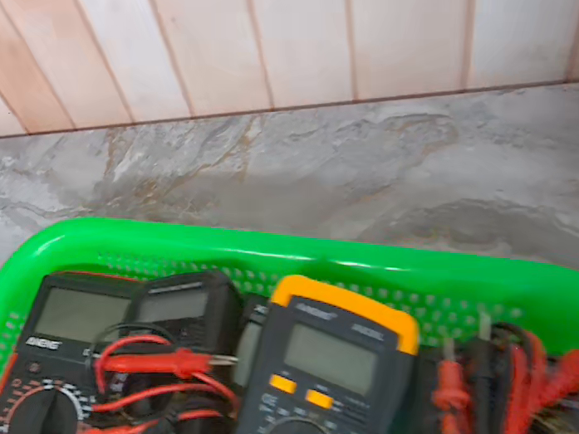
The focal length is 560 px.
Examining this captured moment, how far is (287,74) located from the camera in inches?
20.13

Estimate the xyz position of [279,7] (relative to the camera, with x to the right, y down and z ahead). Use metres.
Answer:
(-0.013, -0.152, 0.463)

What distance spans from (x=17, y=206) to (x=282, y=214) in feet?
0.906

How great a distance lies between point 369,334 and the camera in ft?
0.926

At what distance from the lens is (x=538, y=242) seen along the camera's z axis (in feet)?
1.372

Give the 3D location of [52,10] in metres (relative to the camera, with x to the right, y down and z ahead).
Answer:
(-0.212, -0.176, 0.479)

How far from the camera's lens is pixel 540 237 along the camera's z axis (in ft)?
1.377

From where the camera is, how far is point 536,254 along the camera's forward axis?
16.29 inches

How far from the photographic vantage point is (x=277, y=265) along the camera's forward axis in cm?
33.0

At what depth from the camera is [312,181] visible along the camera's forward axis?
47.5 cm

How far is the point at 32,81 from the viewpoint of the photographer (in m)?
0.545

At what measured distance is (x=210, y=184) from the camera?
495 millimetres

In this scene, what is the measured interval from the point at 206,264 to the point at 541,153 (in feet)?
0.817

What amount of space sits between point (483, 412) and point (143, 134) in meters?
0.403

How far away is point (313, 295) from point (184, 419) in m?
0.085

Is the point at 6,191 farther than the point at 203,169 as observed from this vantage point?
Yes

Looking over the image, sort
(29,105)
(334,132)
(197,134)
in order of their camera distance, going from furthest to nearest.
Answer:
(29,105)
(197,134)
(334,132)

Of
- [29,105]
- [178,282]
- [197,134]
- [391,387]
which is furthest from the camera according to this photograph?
[29,105]

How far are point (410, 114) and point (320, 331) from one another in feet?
0.841

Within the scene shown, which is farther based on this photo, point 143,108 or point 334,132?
point 143,108

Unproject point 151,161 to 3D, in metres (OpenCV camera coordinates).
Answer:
(-0.133, -0.050, 0.524)

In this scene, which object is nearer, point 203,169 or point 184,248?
point 184,248

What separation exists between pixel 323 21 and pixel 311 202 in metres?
0.131
